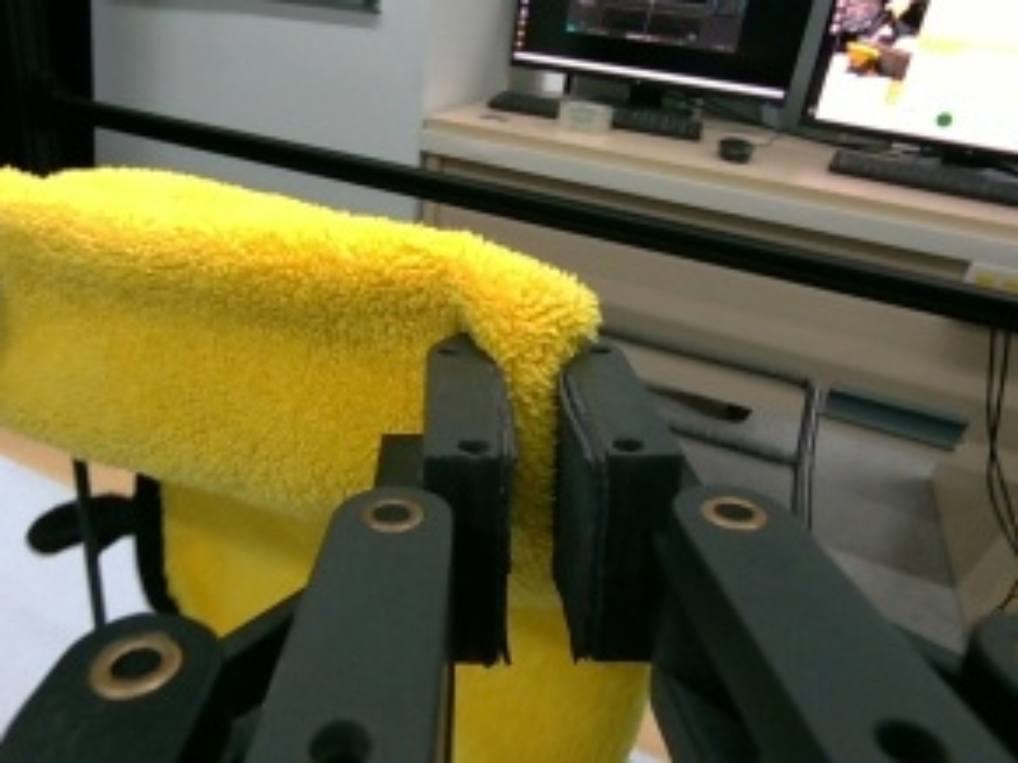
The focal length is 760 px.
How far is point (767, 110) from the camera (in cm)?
158.8
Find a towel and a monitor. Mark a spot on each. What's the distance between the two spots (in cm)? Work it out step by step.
Towel: pixel (225, 316), depth ≈ 11.8 cm
Monitor: pixel (662, 5), depth ≈ 157.4 cm
Gap across the image ≈ 84.1 cm
Depth gap = 157.4 - 11.8 = 145.6 cm
Distance = √(gap across the image² + depth gap²) = √(84.1² + 145.6²) = 168.1 cm
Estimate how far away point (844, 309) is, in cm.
126.6
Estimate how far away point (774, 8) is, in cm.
148.5
